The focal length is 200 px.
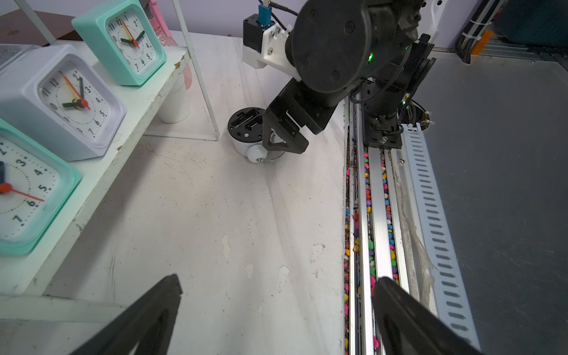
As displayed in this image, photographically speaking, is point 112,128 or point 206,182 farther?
point 206,182

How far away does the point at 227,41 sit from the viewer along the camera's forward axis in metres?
0.63

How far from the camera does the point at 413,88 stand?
346 mm

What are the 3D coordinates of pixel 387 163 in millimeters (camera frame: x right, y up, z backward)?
(204, 20, -375)

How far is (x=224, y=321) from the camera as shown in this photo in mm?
244

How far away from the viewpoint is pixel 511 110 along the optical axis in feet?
1.47

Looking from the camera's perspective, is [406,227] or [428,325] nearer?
[428,325]

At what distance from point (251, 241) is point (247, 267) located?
3.4cm

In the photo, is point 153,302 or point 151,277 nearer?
point 153,302

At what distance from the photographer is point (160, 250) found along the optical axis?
28.9 cm

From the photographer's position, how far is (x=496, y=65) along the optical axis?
1.796 ft

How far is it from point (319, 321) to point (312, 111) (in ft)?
0.79

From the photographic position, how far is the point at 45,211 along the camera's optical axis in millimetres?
137

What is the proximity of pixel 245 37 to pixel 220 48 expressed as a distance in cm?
43.8

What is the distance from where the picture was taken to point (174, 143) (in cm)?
40.0

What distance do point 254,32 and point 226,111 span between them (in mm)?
239

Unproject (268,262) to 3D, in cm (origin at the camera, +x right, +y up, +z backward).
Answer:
(-1.5, -11.6, -28.1)

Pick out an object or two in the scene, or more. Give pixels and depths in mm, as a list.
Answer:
- pebble-filled rail (369, 211): 328 mm
